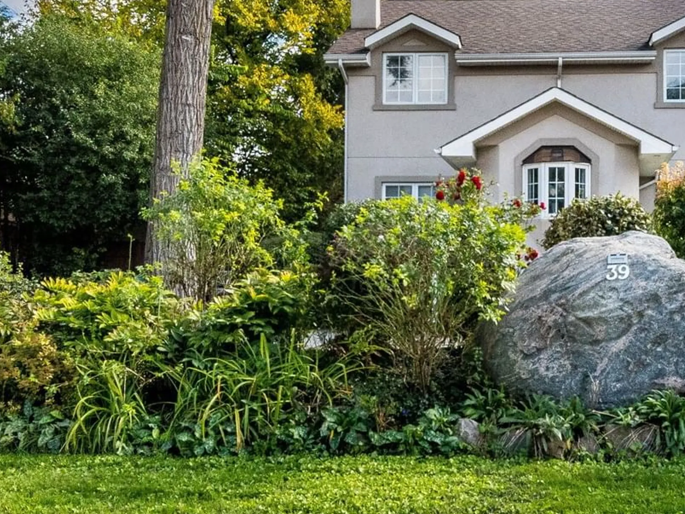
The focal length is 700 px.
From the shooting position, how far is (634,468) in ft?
14.2

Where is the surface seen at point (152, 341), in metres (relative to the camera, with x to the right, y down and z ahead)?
(-1.52, 0.69, 6.13)

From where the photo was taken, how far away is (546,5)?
18.9 meters

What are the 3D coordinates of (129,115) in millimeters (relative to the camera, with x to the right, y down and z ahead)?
(-5153, -3533, 18544)

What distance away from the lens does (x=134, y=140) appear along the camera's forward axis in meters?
18.5

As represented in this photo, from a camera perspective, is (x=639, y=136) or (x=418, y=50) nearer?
(x=639, y=136)

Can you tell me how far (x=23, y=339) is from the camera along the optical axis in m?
6.03

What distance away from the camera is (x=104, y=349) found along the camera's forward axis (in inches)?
240

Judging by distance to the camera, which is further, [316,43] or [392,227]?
[316,43]

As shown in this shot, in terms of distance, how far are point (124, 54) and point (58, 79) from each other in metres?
1.77

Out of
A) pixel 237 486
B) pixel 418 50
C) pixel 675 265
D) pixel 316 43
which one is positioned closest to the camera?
pixel 237 486

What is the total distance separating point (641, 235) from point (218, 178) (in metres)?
4.06

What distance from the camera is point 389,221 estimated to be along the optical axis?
573cm

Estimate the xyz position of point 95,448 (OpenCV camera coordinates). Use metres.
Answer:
(-1.79, 1.42, 5.60)

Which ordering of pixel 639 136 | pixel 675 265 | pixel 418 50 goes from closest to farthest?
pixel 675 265, pixel 639 136, pixel 418 50

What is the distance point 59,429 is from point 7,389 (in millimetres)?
643

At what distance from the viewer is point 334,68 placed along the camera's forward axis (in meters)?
23.3

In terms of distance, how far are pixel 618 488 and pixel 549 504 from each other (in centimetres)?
53

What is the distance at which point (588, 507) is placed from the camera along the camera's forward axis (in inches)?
147

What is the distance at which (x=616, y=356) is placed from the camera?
517 cm

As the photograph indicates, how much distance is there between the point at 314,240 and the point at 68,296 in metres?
2.84

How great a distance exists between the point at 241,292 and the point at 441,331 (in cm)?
182

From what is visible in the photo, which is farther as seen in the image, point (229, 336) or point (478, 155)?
point (478, 155)
